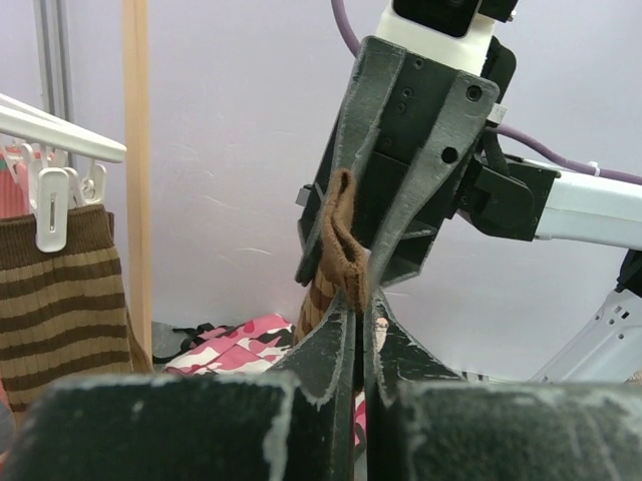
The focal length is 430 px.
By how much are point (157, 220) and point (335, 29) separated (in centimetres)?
45.2

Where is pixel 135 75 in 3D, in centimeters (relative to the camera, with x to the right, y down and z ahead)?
(-19.8, -17.8, 49.0)

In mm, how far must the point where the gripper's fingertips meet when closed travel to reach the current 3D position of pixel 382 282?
46

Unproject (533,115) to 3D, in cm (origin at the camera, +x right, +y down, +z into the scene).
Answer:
(31.5, -18.6, 61.2)

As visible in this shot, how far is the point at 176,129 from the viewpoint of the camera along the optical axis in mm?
752

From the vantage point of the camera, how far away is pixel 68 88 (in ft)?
2.522

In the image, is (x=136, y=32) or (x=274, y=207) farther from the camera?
(x=274, y=207)

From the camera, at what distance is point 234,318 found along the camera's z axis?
0.847 meters

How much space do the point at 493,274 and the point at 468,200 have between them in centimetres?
46.9

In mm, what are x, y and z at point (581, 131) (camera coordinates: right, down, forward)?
(386, -162, 604)

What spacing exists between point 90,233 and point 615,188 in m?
0.382

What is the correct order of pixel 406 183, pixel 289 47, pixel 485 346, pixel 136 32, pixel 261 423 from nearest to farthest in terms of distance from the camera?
pixel 261 423
pixel 406 183
pixel 136 32
pixel 289 47
pixel 485 346

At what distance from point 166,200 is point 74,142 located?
541 mm

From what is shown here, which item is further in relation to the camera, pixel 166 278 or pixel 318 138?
pixel 166 278

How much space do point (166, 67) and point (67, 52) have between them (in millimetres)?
167

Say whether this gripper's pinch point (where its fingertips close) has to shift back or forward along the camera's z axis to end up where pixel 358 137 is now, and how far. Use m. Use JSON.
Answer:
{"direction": "forward", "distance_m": 0.043}

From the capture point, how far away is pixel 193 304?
2.811 ft

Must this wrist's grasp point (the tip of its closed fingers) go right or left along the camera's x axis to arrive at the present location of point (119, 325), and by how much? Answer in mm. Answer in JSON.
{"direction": "left", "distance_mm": 153}

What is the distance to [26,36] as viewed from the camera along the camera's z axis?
0.719m

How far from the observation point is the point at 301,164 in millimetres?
724

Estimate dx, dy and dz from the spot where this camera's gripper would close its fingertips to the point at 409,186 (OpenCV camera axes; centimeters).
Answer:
(2.4, -4.2, 3.4)

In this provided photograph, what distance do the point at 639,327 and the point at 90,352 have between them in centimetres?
46.9

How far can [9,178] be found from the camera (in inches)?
18.60

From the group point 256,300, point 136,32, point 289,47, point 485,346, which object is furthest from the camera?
point 256,300

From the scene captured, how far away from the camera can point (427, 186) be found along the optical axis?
7.25 inches

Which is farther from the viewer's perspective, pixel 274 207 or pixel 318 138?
pixel 274 207

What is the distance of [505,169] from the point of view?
11.36 inches
